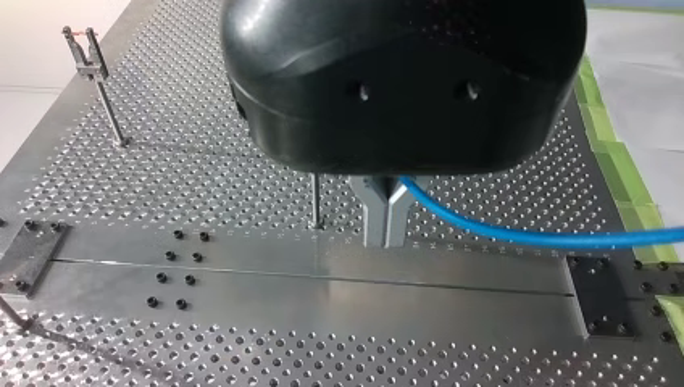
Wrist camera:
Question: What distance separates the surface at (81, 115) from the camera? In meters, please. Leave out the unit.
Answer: 0.716

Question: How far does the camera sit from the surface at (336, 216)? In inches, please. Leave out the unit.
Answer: 23.7

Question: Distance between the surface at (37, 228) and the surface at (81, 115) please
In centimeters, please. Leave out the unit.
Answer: 21.7

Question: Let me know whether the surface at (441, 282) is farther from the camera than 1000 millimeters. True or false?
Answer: false

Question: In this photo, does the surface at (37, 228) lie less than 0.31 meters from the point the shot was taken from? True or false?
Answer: false

